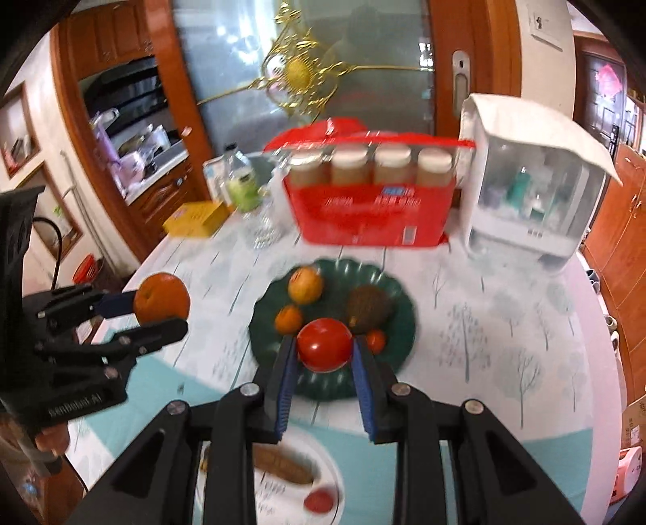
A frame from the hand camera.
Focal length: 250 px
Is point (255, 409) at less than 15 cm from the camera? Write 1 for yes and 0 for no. 1
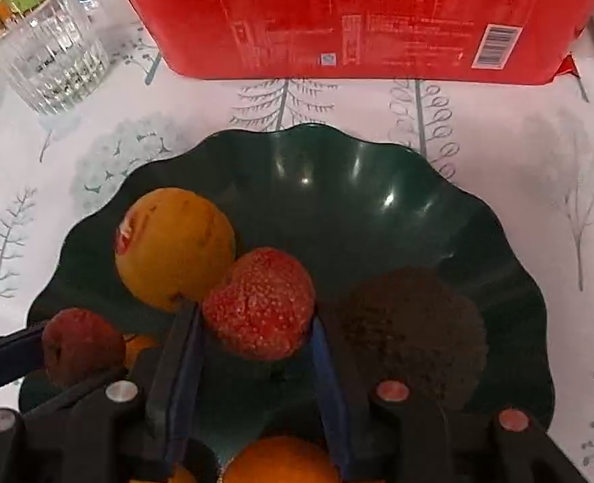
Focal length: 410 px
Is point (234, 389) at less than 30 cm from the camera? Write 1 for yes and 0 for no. 1
